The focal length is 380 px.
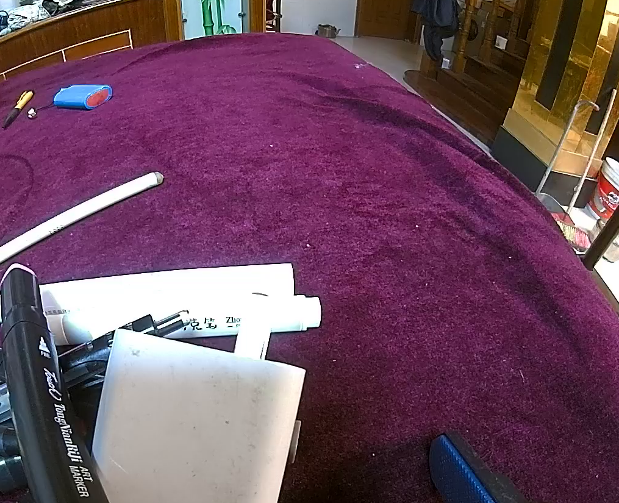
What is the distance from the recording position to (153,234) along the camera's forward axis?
17.2 centimetres

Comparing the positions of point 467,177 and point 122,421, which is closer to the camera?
point 122,421

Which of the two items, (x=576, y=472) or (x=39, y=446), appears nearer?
(x=39, y=446)

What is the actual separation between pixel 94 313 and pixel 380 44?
4.738m

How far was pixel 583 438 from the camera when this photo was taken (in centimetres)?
10.7

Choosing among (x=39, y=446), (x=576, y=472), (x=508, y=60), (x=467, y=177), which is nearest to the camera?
(x=39, y=446)

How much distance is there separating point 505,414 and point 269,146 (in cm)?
20.4

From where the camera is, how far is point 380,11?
3959 millimetres

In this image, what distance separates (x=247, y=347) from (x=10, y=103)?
52.2 cm

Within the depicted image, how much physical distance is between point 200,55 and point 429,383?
0.478 meters

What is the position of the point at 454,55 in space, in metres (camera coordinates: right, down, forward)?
(1.228, -1.700, 2.694)

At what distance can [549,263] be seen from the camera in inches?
6.76

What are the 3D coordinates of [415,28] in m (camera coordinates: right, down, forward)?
(1.425, -3.000, 4.210)

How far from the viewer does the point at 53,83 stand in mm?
400

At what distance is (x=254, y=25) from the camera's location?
104.6 centimetres

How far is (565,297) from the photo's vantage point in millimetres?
156

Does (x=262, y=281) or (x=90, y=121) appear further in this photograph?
(x=90, y=121)

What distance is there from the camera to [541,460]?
102mm

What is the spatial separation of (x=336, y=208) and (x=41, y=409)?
0.530 feet

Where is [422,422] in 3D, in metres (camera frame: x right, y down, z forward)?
(0.040, 0.056, 0.113)

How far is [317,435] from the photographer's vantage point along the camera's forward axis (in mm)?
108

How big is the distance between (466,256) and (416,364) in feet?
0.240

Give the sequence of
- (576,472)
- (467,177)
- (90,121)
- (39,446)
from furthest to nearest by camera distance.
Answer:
(90,121), (467,177), (576,472), (39,446)
